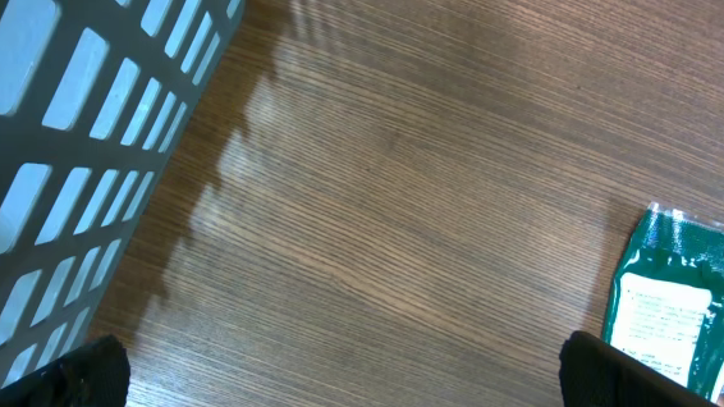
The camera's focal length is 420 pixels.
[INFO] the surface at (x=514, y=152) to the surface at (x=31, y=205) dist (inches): 9.5
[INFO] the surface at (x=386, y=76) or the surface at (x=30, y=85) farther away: surface at (x=386, y=76)
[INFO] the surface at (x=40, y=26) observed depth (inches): 3.3
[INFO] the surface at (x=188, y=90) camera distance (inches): 7.6
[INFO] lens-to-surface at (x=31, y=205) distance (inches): 4.3
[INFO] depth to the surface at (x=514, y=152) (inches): 10.2
